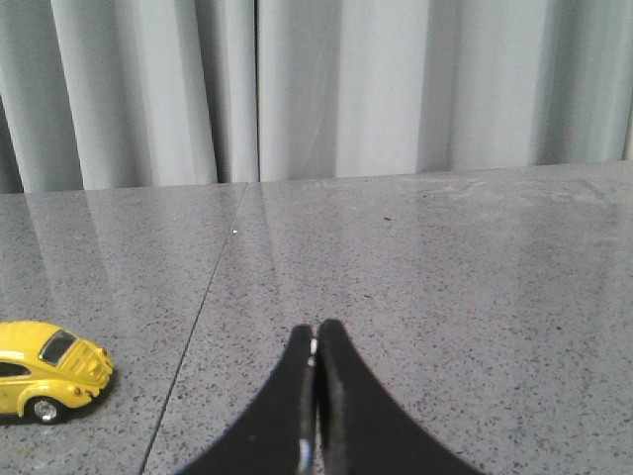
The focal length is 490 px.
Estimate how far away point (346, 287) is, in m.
0.37
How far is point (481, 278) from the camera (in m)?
0.38
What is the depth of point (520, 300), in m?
0.34
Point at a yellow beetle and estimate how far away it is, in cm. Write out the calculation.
Position in the image: (53, 371)
Edges: (56, 326), (56, 422)
Span in pixels = 422 − 326 = 96 px
Real span ≈ 4.9 cm
Depth = focal length × real span / span in pixels = 490 × 4.9 / 96 = 25.0 cm
